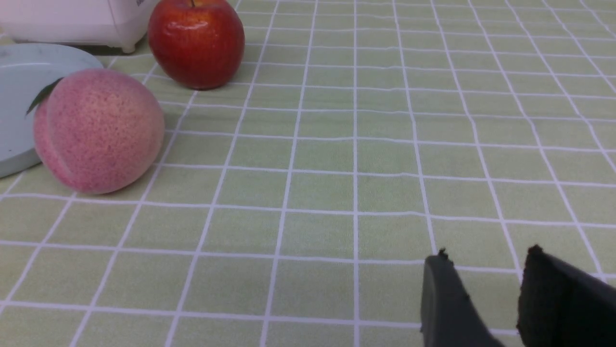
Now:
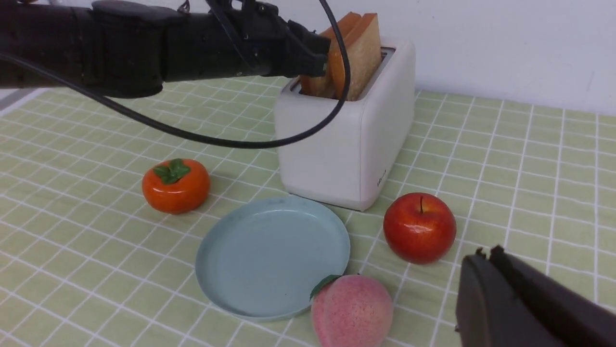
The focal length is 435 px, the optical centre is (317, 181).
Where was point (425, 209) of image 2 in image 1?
[198, 4]
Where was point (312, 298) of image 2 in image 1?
[31, 114]
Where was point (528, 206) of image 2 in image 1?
[328, 26]
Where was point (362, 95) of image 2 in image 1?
out of view
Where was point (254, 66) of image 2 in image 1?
moved
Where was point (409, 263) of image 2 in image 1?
[196, 91]
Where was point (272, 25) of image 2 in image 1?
moved
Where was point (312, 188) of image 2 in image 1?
[43, 19]
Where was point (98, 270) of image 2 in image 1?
out of view
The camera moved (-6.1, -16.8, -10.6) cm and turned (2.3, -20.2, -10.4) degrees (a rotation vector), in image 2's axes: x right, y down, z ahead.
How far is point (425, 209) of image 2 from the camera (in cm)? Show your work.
Match in image 1: (198, 4)
Lens distortion: small
Corrected for the turn = (198, 4) rotated by (-2.3, 20.2, 10.4) degrees = (385, 23)
Disparity in y = 23 − 209 = -186 px
Pixels from centre = 23 − 181 = -158 px
Depth = (focal length × move down − pixels from centre × move ahead) / disparity = (435 × (-16.8) − (-158) × (-10.6)) / (-186) = (-7308 − 1674.8) / (-186) = -8982.8 / (-186) = 48.3 cm
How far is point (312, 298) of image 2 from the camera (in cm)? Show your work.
Match in image 1: (31, 114)
Lens distortion: small
Corrected for the turn = (31, 114) rotated by (-2.3, 20.2, 10.4) degrees = (228, 109)
Disparity in y = 109 − 298 = -189 px
Pixels from centre = 109 − 181 = -72 px
Depth = (focal length × move down − pixels from centre × move ahead) / disparity = (435 × (-16.8) − (-72) × (-10.6)) / (-189) = (-7308 − 763.2) / (-189) = -8071.2 / (-189) = 42.7 cm
